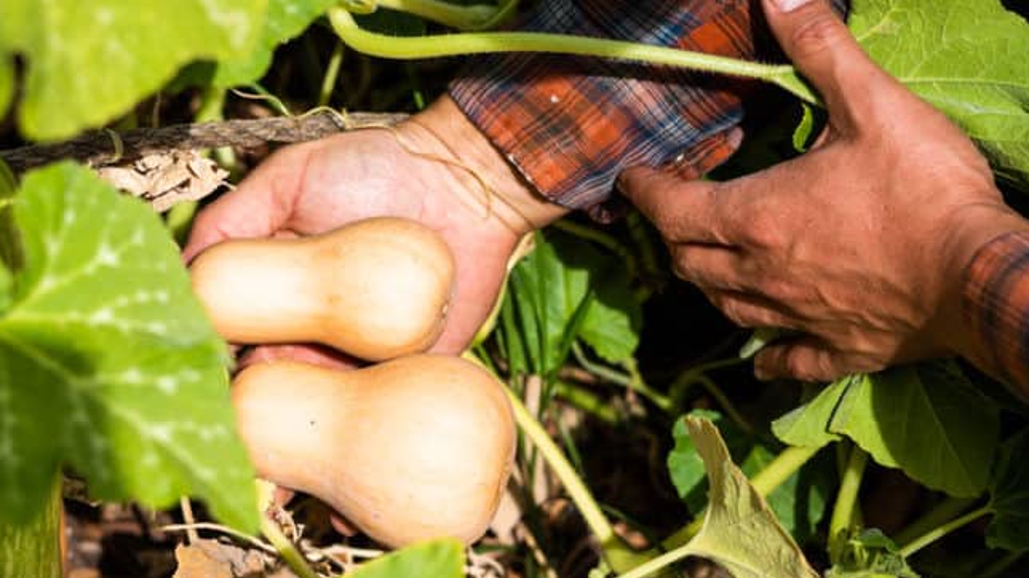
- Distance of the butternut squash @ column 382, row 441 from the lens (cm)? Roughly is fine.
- around 89cm
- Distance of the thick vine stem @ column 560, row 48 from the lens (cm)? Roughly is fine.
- around 88cm
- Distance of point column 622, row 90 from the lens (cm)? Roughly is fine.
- around 95cm
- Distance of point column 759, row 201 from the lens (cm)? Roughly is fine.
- around 91cm
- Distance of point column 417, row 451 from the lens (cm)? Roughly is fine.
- around 89cm
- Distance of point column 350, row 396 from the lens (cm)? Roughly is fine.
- around 90cm
